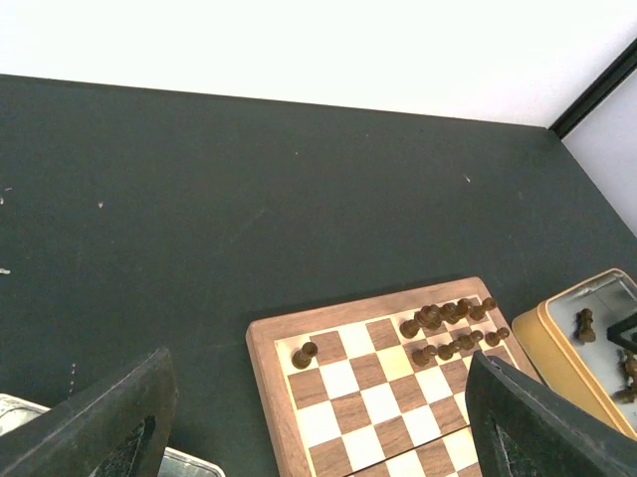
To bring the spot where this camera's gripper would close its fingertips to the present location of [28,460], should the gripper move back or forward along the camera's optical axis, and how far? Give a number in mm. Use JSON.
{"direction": "back", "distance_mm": 45}

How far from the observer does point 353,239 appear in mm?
480

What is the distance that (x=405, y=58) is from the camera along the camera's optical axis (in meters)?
0.610

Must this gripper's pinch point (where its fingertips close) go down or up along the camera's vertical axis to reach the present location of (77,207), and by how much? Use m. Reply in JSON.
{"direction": "up", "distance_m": 0.068}

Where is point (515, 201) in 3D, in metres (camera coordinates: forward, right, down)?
(0.627, 0.316, -0.064)

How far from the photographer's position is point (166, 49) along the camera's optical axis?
0.511m

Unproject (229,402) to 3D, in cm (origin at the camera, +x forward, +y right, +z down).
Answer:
(33.6, -7.8, 14.1)

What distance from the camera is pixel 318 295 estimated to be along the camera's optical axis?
42.2cm

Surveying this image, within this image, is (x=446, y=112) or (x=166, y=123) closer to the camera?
(x=166, y=123)

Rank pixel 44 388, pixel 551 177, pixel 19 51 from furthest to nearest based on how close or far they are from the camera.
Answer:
pixel 551 177 → pixel 19 51 → pixel 44 388

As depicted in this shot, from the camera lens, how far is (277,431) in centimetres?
31.3

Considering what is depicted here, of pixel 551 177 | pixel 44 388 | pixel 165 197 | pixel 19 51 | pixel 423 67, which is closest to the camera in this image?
pixel 44 388

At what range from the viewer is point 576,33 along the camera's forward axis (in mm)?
652

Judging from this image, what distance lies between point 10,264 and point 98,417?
0.372 meters

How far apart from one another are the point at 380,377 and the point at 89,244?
12.16 inches

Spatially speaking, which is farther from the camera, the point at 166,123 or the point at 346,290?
the point at 166,123

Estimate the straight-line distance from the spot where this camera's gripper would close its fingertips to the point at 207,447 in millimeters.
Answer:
271

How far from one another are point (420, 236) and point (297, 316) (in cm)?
22.7

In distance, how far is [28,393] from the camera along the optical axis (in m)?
0.298

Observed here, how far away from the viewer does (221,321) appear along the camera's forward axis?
374 millimetres

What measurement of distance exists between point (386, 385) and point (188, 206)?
0.927 feet

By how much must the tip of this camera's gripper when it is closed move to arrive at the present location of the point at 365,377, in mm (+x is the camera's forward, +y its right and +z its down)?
(264, 42, 93)

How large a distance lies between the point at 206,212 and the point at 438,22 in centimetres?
44.2

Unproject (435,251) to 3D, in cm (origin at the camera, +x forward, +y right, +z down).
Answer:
(51.0, 15.1, 1.4)

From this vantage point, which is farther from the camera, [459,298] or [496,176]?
[496,176]

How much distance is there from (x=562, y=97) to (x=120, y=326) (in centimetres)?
87.7

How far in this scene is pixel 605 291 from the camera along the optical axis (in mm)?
537
